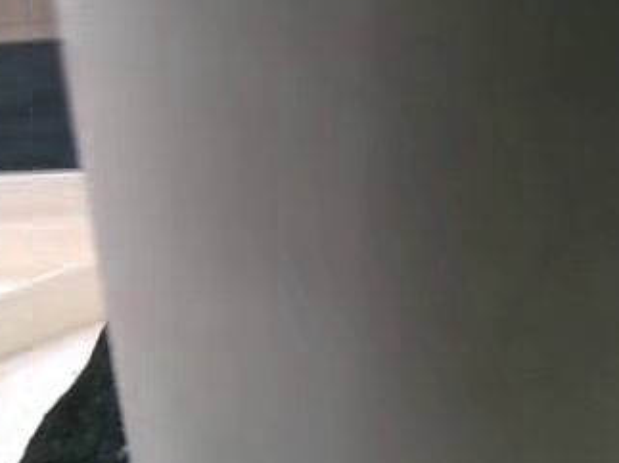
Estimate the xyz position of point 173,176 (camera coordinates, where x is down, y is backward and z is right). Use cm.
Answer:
(-0.4, -5.3, -0.9)

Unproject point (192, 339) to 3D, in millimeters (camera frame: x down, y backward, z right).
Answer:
(8, -59, -9)

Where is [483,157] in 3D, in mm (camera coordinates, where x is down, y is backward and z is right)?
(-4, -47, 10)

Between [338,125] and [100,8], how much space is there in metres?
0.018

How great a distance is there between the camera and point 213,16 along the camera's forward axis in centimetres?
4.6

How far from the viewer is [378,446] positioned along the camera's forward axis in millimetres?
58

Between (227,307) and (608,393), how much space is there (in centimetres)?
2.7

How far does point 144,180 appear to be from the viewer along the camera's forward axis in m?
0.055

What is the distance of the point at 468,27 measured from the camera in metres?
0.043

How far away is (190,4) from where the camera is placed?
0.047 meters

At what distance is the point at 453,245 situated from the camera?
5.0cm

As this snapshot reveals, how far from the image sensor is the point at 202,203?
0.174 feet

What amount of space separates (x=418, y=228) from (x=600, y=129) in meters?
0.012

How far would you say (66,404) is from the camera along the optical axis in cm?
7.7

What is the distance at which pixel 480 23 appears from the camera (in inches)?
1.70

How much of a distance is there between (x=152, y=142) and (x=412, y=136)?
0.018m

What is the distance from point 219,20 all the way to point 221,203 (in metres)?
0.012
